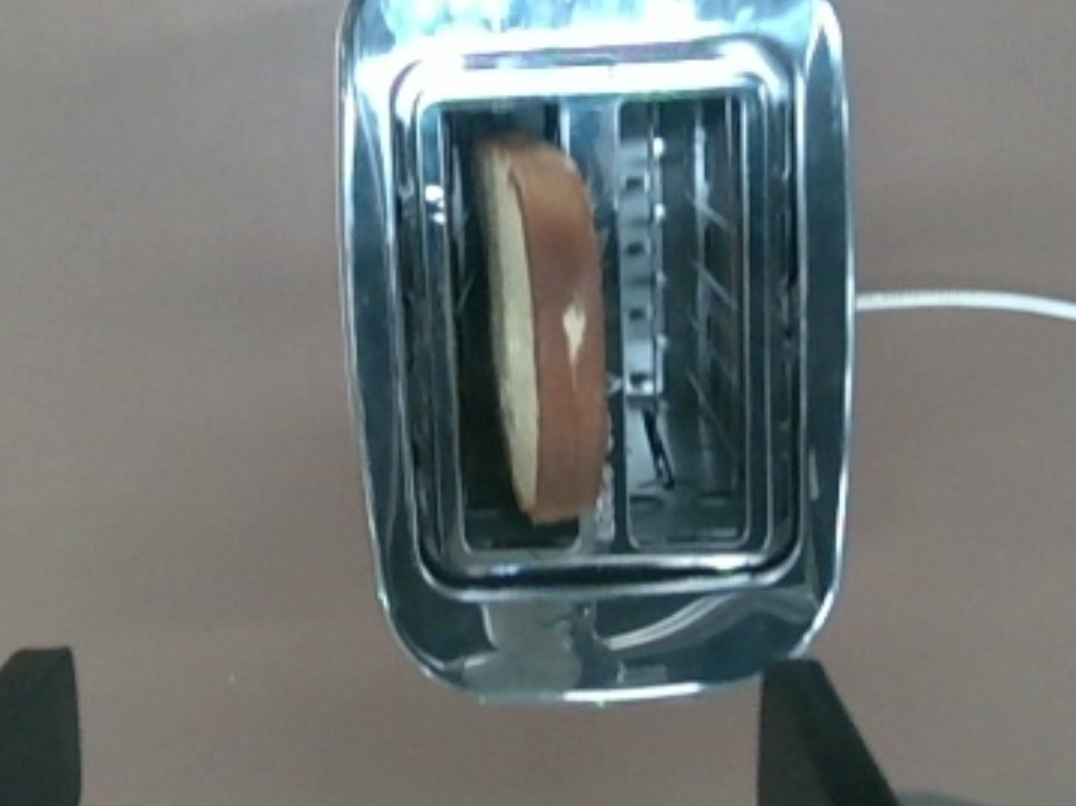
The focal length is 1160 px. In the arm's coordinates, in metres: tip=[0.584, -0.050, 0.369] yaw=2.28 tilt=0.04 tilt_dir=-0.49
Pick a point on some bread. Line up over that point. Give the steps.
Bread: pixel (538, 331)
Spot straight below the gripper: (489, 375)
Offset right in the image: about 0.015 m
Offset up in the image: about 0.023 m
Image right, in the arm's axes = (cos(yaw), sin(yaw)) = (cos(2.28), sin(2.28)) = (-0.651, 0.759)
Image up, in the arm's axes = (-sin(yaw), cos(yaw)) = (-0.759, -0.651)
Move = offset right * image right + offset up * image up = 0.015 * (-0.651, 0.759) + 0.023 * (-0.759, -0.651) = (-0.027, -0.004) m
Goal = tip + move = (0.584, -0.050) + (-0.027, -0.004) = (0.557, -0.054) m
Distance to move = sqrt((-0.027)^2 + (-0.004)^2) = 0.027 m
Lined up before moving (within 0.02 m)? 0.027 >= 0.02, so no
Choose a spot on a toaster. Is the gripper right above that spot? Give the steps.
Toaster: pixel (591, 7)
Spot straight below the gripper: (489, 375)
Offset right in the image: about 0.031 m
Offset up in the image: about 0.109 m
Image right, in the arm's axes = (cos(yaw), sin(yaw)) = (cos(2.28), sin(2.28)) = (-0.651, 0.759)
Image up, in the arm's axes = (-sin(yaw), cos(yaw)) = (-0.759, -0.651)
Move = offset right * image right + offset up * image up = 0.031 * (-0.651, 0.759) + 0.109 * (-0.759, -0.651) = (-0.103, -0.047) m
Goal = tip + move = (0.584, -0.050) + (-0.103, -0.047) = (0.481, -0.097) m
Distance to move = sqrt((-0.103)^2 + (-0.047)^2) = 0.113 m
Lined up (within 0.02 m)? 0.113 >= 0.02, so no
